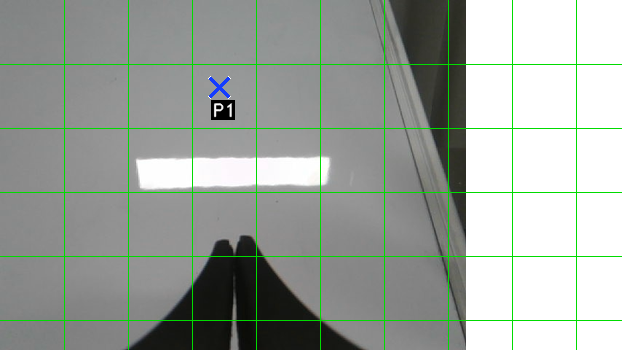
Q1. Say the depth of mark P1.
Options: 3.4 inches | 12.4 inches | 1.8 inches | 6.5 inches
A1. 12.4 inches

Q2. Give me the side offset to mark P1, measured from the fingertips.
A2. left 0.5 inches

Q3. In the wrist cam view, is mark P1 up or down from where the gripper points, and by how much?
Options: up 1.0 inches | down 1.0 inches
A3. up 1.0 inches

